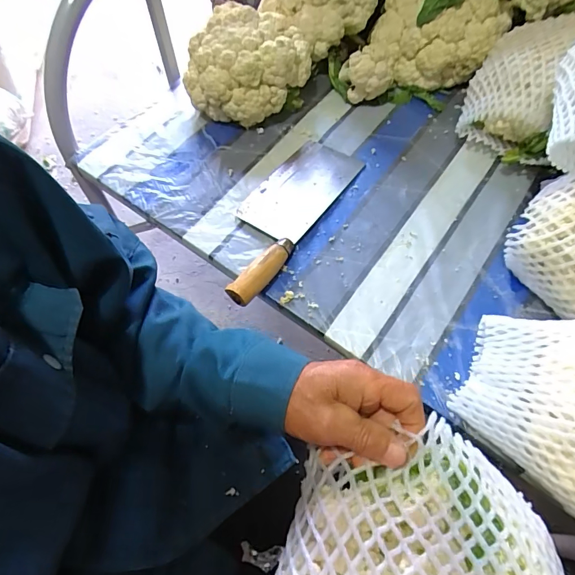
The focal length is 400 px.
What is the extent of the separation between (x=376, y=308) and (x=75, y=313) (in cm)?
32.7

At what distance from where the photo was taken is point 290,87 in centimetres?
59.5

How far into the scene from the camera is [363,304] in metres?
0.474

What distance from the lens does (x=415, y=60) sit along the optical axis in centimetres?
61.6

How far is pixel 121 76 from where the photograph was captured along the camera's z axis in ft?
4.068

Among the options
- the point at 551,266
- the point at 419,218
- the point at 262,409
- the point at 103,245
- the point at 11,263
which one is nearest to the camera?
the point at 11,263

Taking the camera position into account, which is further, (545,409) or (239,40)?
(239,40)

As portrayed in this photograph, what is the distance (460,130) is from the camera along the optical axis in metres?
0.565

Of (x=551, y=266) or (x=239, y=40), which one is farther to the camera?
(x=239, y=40)

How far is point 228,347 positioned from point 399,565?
0.182 m

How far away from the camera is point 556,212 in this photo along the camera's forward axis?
42.7cm

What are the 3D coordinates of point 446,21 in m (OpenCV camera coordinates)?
(0.217, -0.368, 0.573)

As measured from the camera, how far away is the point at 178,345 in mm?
319

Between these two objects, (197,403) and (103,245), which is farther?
(197,403)

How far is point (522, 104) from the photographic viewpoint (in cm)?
50.1

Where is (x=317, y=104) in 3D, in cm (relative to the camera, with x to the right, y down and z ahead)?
(4.5, -28.8, 63.8)

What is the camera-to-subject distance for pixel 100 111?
1211mm

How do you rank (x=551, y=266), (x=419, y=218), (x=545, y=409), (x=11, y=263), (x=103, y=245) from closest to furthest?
(x=11, y=263)
(x=103, y=245)
(x=545, y=409)
(x=551, y=266)
(x=419, y=218)

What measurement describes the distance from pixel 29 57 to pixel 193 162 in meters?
0.986

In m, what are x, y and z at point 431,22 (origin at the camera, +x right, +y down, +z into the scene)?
(0.198, -0.369, 0.575)

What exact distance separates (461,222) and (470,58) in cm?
25.4

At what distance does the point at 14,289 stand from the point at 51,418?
86mm

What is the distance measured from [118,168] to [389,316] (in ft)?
1.410
